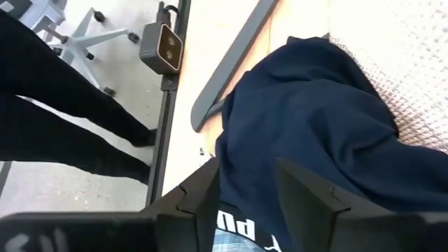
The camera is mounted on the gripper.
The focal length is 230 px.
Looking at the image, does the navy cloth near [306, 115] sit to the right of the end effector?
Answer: Yes
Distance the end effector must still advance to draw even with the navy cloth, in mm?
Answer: Roughly 34mm
